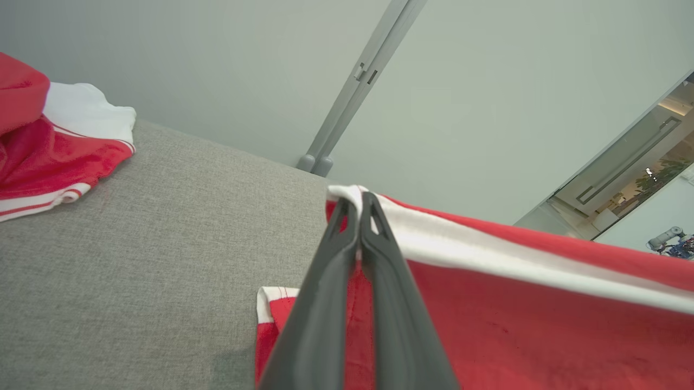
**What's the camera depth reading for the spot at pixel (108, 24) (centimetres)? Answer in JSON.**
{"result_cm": 42.1}

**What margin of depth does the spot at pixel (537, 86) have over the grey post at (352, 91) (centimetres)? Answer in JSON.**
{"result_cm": 10.6}

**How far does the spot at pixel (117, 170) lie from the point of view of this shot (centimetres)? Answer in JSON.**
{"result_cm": 21.3}

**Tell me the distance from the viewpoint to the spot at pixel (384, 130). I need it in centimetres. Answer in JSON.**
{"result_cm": 68.6}

